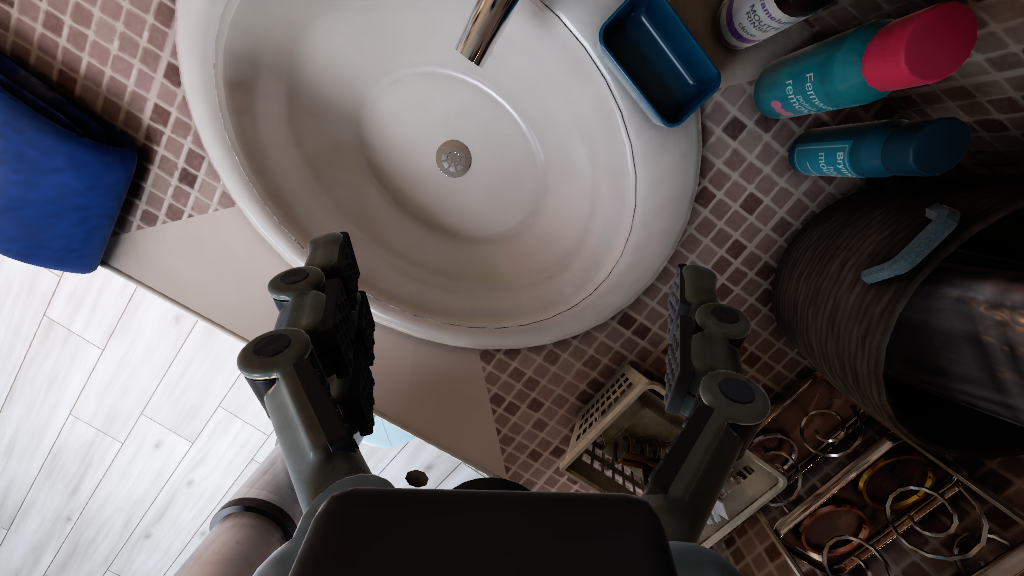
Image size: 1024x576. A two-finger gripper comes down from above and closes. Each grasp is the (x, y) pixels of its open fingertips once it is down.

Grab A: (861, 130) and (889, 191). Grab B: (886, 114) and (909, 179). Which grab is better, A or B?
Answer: B

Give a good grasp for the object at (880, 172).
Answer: [[888, 185], [905, 109]]

